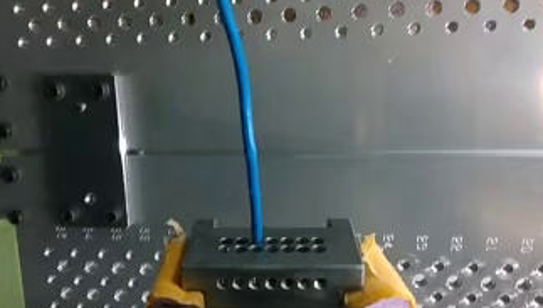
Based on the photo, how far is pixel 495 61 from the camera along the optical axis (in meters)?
0.29

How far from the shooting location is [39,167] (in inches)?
13.31

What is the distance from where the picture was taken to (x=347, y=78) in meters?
0.30

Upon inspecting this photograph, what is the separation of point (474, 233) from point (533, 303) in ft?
0.19

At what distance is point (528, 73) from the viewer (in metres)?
0.28

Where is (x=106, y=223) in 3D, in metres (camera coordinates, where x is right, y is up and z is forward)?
(-0.109, -0.046, 0.332)

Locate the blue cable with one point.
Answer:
(246, 111)

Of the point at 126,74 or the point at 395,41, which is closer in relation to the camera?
the point at 395,41

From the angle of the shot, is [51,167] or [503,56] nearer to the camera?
[503,56]

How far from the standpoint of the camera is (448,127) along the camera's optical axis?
296mm

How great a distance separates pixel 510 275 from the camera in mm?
306

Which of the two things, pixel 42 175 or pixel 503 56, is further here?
pixel 42 175

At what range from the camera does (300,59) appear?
0.989ft

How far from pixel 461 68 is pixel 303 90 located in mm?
89

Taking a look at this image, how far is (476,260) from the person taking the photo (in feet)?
1.01

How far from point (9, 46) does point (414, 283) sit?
29.7cm

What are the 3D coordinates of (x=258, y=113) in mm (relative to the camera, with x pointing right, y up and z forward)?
(-8, 25, 311)

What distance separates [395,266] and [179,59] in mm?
185
